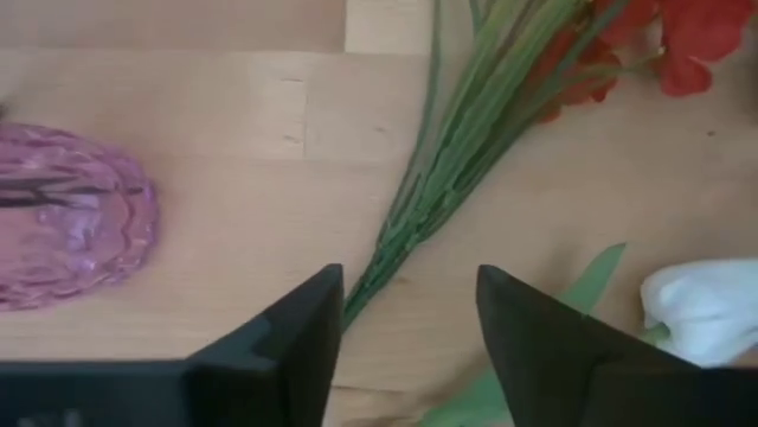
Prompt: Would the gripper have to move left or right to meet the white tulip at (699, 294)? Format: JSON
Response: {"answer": "right"}

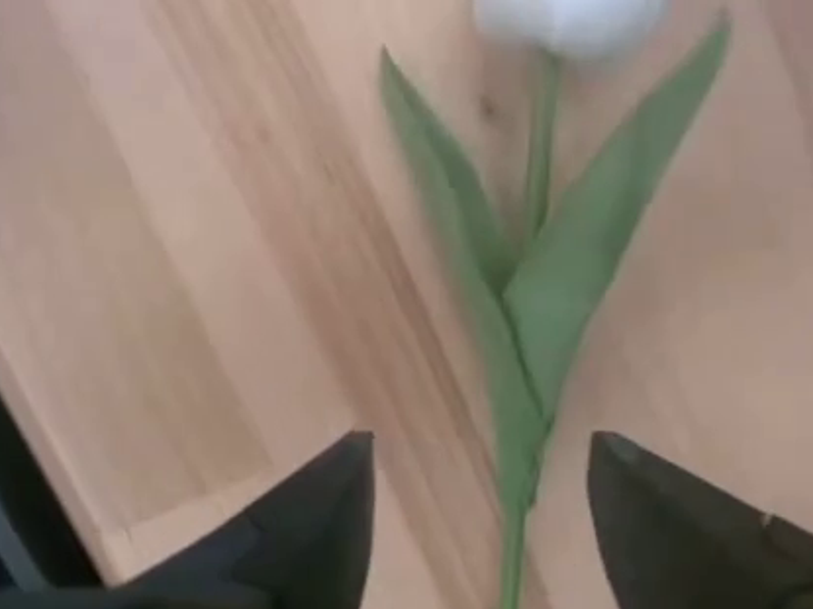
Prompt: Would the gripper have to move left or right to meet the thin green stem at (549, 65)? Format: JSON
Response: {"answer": "right"}

